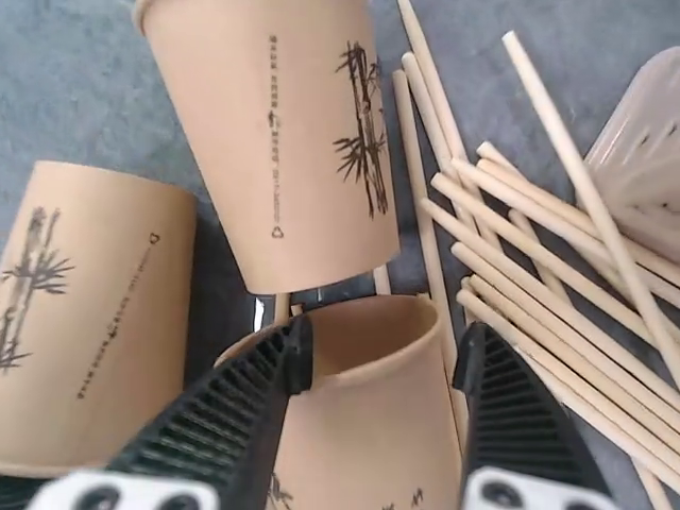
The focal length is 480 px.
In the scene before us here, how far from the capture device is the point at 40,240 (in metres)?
0.153

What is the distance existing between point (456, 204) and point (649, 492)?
0.129 m

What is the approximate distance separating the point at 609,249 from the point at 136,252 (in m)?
0.164

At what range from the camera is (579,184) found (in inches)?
6.89

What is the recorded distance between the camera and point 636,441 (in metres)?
0.174

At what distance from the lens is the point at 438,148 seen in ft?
0.604

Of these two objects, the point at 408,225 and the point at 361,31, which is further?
the point at 408,225

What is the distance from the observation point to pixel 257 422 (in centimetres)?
9.4

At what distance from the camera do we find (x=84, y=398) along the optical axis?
0.148 metres

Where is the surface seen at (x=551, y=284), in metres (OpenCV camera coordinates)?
(0.082, 0.013, 0.182)

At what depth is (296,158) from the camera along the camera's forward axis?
0.425ft

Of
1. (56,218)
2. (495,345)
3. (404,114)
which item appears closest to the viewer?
(495,345)

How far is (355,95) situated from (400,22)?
0.237ft

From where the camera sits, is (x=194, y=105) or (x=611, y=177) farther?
(x=611, y=177)

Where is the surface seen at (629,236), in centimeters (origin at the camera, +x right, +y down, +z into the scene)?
(10.9, -0.5, 17.8)

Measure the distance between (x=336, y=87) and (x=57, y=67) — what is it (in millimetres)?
147

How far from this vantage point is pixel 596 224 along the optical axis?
17.5cm

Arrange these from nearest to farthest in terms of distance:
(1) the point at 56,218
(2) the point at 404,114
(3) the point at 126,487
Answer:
(3) the point at 126,487
(1) the point at 56,218
(2) the point at 404,114

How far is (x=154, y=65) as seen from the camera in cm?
20.2

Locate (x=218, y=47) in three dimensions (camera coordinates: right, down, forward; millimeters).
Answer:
(-29, -51, 122)

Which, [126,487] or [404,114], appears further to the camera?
[404,114]

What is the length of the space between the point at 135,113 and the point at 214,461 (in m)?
0.165

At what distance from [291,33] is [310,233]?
52 mm
